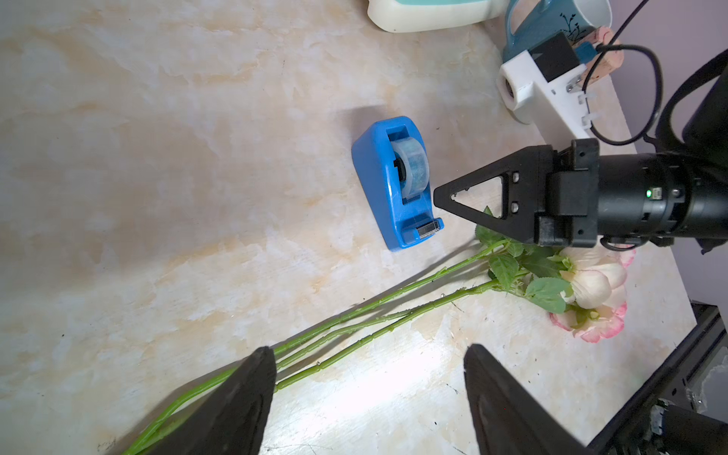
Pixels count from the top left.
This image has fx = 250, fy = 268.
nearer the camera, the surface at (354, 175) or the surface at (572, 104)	the surface at (572, 104)
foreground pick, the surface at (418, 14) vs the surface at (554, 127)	the surface at (554, 127)
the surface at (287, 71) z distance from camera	25.8 cm
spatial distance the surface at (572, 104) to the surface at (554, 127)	1.8 cm
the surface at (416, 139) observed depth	22.9 cm
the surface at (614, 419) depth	35.1 cm
